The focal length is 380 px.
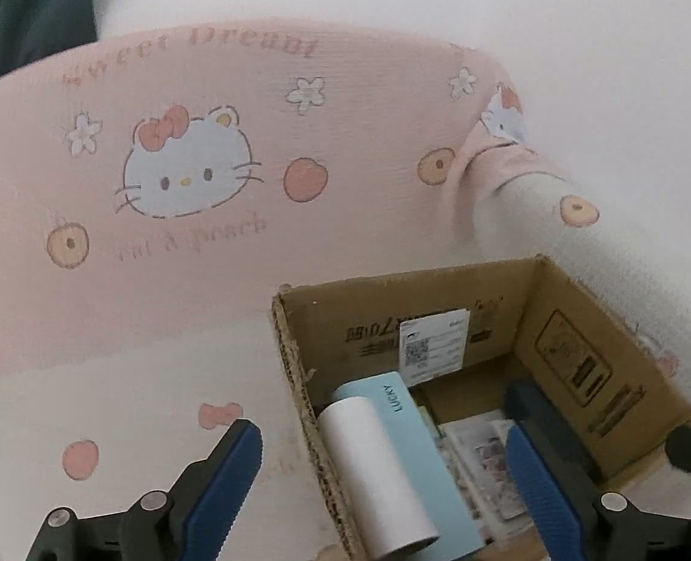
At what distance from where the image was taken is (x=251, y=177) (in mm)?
496

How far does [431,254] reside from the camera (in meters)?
0.629

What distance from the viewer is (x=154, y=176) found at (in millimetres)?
440

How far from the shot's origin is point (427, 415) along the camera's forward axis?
391 mm

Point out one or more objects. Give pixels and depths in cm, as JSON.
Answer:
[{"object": "cardboard box", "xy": [598, 359], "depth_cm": 29.5}, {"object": "pink-and-white cartoon-print cover", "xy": [93, 395], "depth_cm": 39.7}]

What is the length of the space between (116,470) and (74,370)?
0.604 ft

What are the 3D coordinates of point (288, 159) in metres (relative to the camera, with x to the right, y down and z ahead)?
(-0.083, -0.171, 0.506)

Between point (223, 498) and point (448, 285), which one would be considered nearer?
point (223, 498)

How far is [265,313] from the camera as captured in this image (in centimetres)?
54.0

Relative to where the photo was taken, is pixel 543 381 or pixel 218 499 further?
pixel 543 381

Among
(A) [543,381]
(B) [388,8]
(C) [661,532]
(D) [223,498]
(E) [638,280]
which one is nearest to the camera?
(C) [661,532]

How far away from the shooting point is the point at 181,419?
391 mm

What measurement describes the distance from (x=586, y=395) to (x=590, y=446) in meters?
0.057

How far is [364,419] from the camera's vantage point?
0.724 ft

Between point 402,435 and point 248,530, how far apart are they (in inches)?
7.80

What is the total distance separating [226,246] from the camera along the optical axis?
0.510m

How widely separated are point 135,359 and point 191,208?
21.8 centimetres

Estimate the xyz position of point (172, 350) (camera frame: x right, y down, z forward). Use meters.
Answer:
(-0.242, 0.089, 0.475)
